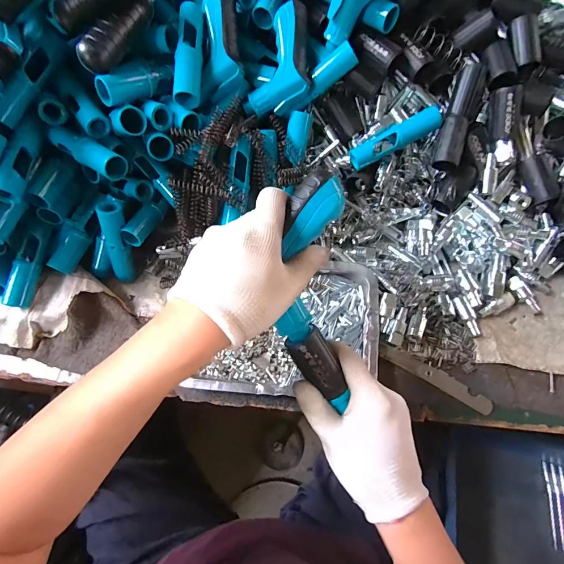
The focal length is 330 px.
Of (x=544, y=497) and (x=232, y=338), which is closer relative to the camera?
(x=232, y=338)

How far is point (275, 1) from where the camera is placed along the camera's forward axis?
16.68 inches

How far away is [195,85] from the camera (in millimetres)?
383

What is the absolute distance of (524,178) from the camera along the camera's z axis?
0.437 metres

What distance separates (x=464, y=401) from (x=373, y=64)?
1.434 ft

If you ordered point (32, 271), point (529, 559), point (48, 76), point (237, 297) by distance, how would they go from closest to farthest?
1. point (237, 297)
2. point (48, 76)
3. point (32, 271)
4. point (529, 559)

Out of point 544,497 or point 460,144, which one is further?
point 544,497

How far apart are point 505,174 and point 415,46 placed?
0.206 m

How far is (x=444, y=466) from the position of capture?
0.499 metres

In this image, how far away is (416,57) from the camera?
419mm

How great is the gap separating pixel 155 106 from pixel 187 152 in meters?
0.059

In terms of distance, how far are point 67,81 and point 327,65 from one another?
317 millimetres

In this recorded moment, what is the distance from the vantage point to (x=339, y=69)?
415mm

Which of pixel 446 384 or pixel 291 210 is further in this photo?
pixel 446 384

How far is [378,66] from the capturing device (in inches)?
16.61

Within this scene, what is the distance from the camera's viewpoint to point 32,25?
374 millimetres

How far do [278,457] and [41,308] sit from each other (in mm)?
692

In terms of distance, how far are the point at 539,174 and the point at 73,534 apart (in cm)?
82.2

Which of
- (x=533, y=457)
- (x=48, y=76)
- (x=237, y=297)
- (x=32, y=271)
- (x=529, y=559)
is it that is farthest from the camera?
(x=533, y=457)

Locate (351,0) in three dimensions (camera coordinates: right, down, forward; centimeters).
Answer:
(8.0, -32.5, 37.8)

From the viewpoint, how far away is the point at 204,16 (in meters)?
0.399

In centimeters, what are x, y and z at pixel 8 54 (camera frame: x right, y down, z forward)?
(-29.0, -24.1, 34.8)

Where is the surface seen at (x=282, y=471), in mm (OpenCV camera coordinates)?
(2, 499, 863)
